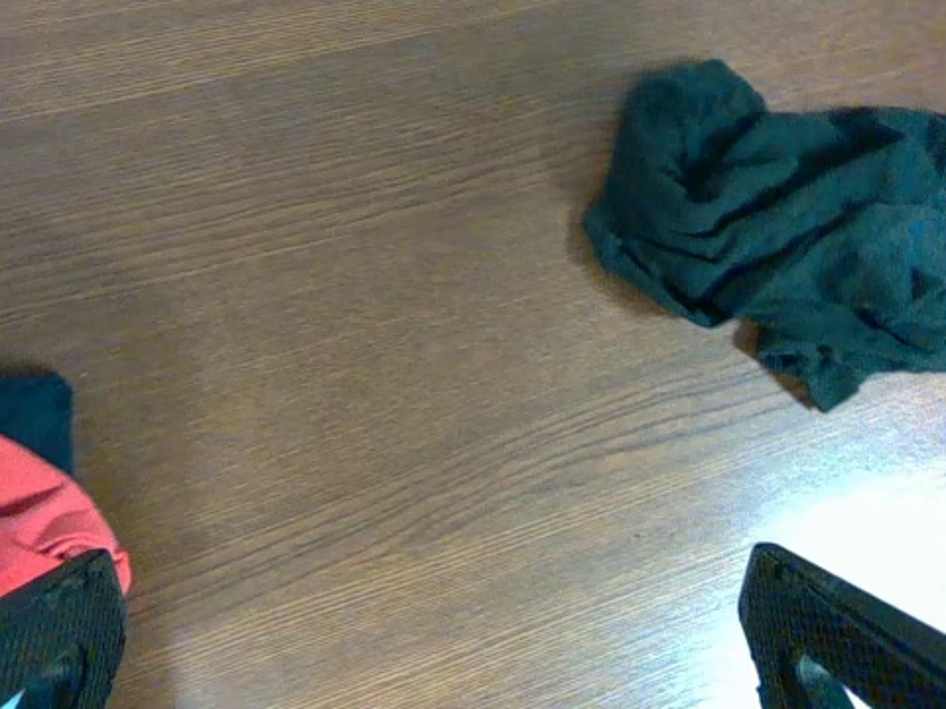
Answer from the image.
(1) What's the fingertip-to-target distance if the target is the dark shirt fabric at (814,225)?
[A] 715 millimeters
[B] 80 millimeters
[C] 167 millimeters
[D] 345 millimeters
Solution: [D]
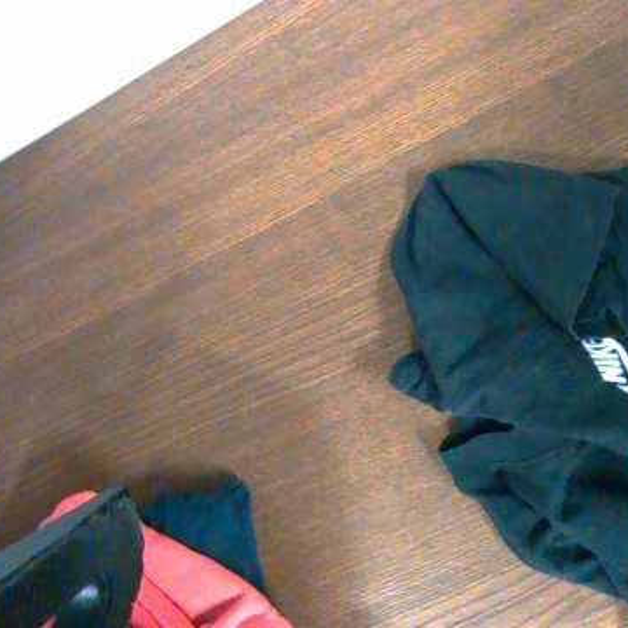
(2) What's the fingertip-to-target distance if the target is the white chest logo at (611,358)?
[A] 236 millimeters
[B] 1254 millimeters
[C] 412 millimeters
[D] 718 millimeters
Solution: [A]
